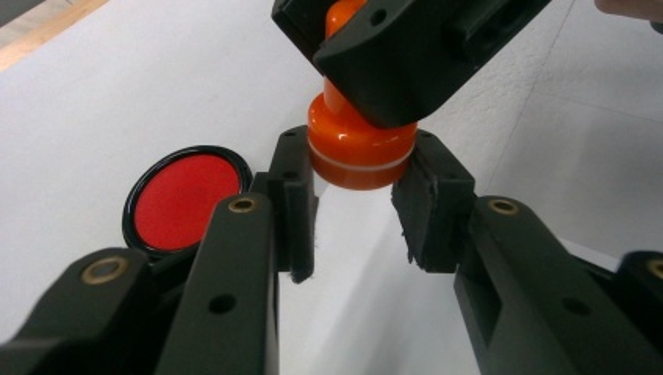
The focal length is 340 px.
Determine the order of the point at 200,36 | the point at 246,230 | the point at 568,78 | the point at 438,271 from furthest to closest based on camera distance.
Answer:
the point at 200,36 → the point at 568,78 → the point at 438,271 → the point at 246,230

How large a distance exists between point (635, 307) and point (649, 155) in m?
0.144

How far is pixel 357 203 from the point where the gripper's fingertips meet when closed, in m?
0.064

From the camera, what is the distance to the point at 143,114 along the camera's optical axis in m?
0.232

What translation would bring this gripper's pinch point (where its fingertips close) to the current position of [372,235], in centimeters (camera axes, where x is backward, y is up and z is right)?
(-5.2, -2.7, 1.5)

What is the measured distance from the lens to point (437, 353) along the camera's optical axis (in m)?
0.129

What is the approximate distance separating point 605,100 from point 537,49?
0.053 metres

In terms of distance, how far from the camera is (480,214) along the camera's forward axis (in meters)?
0.077

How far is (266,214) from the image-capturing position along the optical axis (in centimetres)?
7.3

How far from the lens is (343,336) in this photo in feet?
0.452

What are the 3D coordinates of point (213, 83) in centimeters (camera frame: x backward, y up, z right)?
(-23.9, 7.4, -8.3)

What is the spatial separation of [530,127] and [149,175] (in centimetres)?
20.6

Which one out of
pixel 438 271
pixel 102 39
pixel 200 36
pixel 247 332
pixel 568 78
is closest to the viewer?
pixel 247 332

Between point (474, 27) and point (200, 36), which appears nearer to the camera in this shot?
point (474, 27)

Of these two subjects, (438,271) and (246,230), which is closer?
(246,230)

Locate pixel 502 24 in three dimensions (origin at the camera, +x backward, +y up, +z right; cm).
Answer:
(-6.2, 3.0, 3.2)

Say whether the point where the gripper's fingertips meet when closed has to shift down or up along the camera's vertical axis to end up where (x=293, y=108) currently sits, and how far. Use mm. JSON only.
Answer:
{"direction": "up", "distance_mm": 45}

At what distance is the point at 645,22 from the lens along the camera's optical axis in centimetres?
21.0

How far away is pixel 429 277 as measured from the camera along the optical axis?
14.5cm

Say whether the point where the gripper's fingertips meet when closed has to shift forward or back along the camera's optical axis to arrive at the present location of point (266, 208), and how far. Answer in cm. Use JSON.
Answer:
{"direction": "back", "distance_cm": 3.2}

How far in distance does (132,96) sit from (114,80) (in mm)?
31

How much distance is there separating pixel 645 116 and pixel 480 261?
16.8 centimetres

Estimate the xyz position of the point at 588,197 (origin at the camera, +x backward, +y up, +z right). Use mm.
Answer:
(-154, -4, 118)

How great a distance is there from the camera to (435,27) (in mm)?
62

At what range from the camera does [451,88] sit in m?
0.070

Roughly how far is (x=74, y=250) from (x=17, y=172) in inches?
3.48
